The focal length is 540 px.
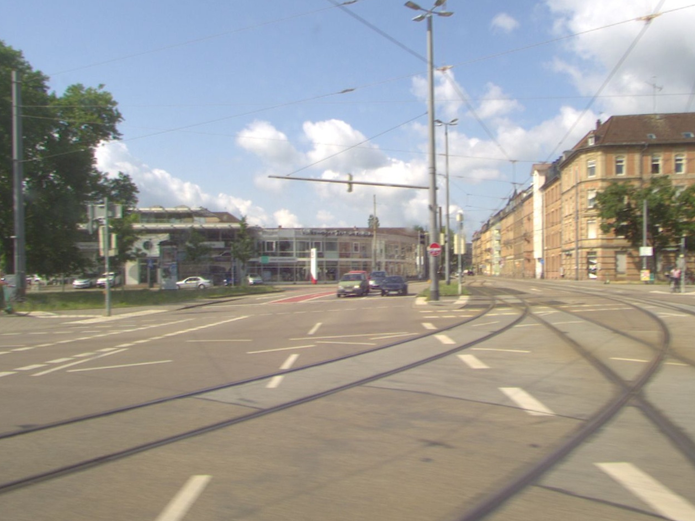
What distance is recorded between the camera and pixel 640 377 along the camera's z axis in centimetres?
738

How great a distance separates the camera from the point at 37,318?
776 inches

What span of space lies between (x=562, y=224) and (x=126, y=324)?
67772 millimetres

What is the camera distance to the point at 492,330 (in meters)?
13.3

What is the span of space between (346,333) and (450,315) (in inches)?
246

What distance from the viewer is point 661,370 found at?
782 cm

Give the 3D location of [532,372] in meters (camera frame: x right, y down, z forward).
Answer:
(2.72, 1.58, 7.83)

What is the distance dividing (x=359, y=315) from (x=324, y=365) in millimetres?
9137

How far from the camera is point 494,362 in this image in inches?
338

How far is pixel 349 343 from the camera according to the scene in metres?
11.3

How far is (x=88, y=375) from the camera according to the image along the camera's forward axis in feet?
26.0

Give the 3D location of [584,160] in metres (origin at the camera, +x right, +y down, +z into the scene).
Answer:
(28.58, -11.49, 64.66)

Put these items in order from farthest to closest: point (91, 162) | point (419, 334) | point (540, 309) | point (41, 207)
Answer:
point (41, 207) > point (91, 162) > point (540, 309) > point (419, 334)

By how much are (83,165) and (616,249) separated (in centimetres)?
5583

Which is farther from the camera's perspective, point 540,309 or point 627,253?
point 627,253

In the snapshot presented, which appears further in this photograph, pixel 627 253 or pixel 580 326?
pixel 627 253

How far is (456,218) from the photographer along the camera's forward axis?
32.3 meters

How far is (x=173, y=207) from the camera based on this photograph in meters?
78.8

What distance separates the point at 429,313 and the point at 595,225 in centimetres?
4540

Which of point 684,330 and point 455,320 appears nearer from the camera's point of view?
point 684,330

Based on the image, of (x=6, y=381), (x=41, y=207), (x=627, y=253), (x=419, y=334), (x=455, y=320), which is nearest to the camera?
(x=6, y=381)

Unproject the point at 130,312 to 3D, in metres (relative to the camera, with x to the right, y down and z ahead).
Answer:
(-9.14, 2.13, 23.16)

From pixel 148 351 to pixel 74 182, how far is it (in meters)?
36.2
